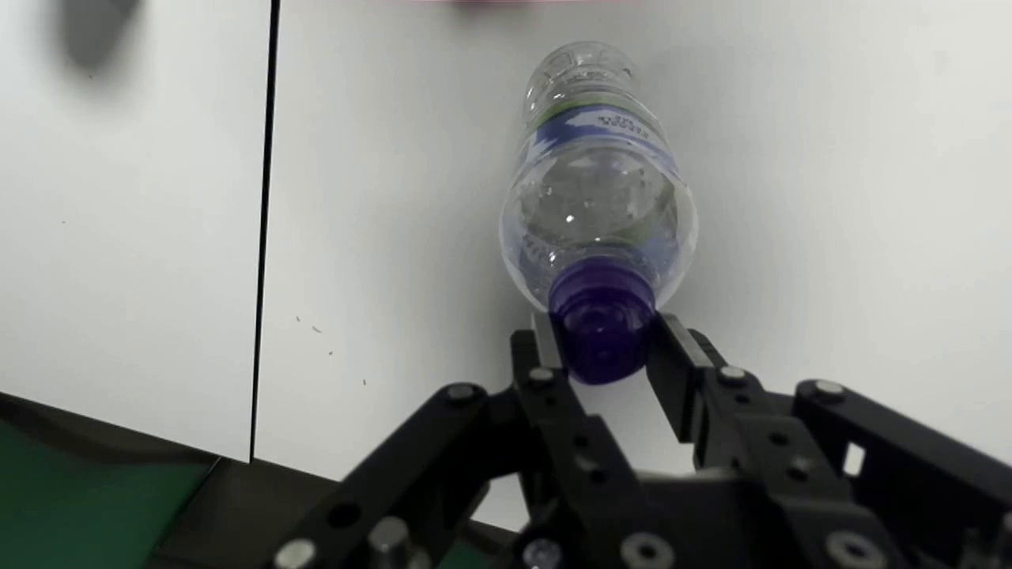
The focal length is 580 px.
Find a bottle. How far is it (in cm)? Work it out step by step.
Pixel: (599, 198)
Opposite edges: (502, 252), (679, 174)
Apparent size = sqrt((679 - 502)^2 + (252 - 174)^2) = 193 px
Physical size: about 6.7 cm
Distance = focal length * physical size / apparent size = 580 * 6.7 / 193 = 20.1 cm
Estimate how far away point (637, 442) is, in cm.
55.4
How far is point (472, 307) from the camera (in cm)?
49.9
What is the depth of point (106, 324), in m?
0.554
